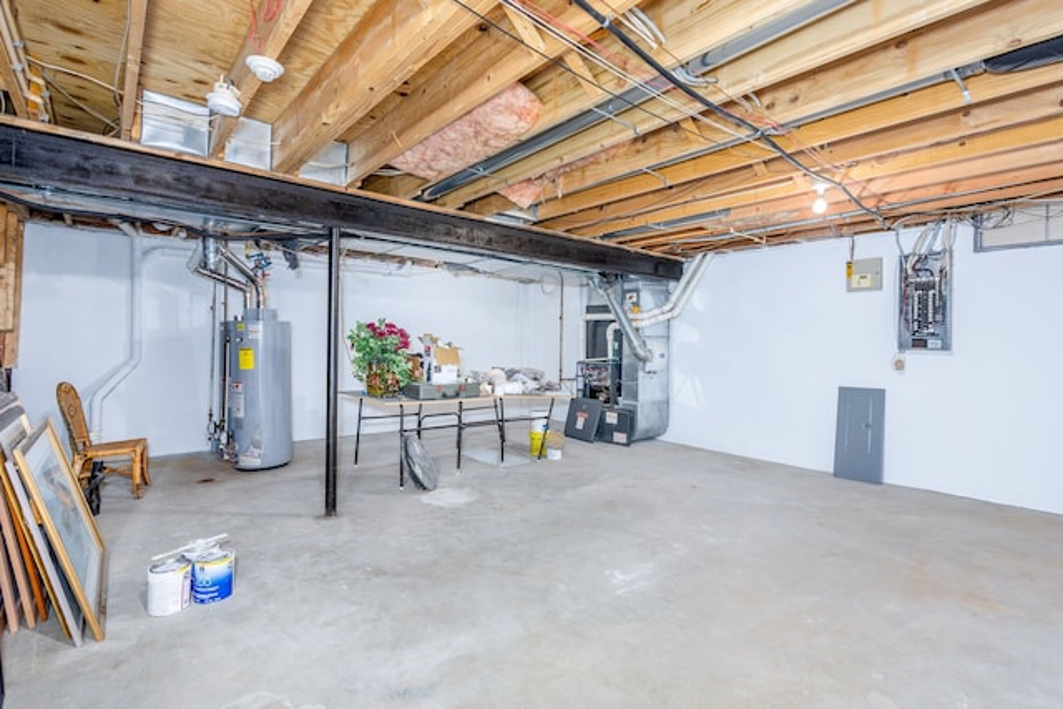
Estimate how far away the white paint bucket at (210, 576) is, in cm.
231.8
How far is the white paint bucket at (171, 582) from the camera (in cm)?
220.3
